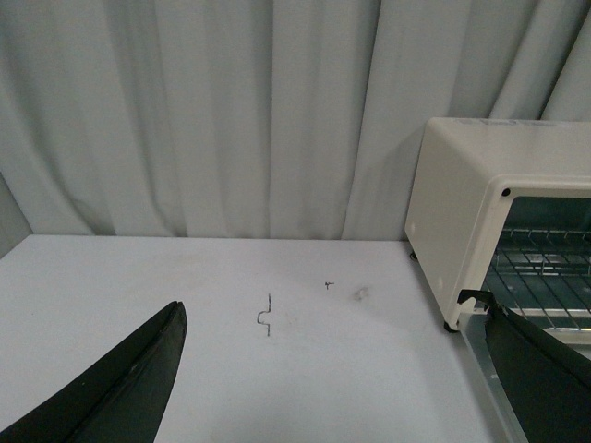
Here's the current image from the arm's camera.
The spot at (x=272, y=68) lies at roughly 432 mm from the camera.
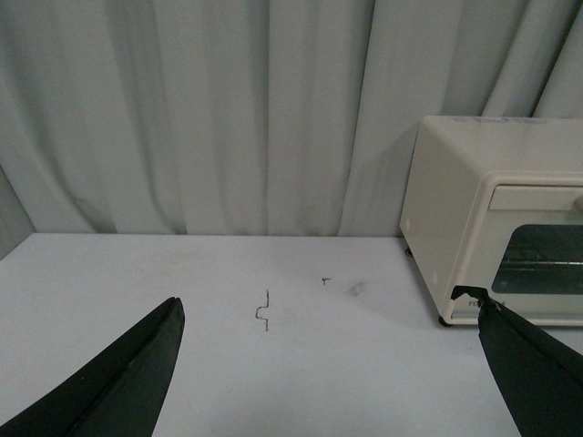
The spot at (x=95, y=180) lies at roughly 534 mm from the camera.
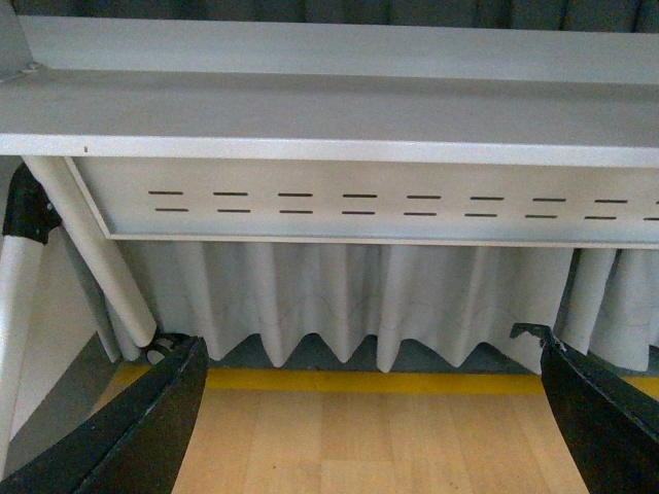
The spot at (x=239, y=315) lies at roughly 815 mm from the camera.
